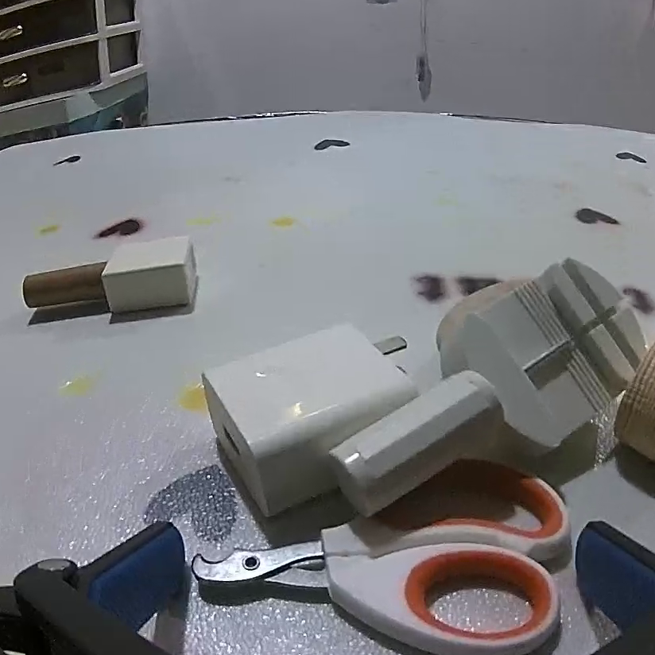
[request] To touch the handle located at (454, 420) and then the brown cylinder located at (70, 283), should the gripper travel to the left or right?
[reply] left
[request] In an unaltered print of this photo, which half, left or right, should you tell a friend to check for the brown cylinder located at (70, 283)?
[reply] left
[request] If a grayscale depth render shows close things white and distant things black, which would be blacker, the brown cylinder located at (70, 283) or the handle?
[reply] the brown cylinder
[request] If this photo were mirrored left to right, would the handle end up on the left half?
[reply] yes
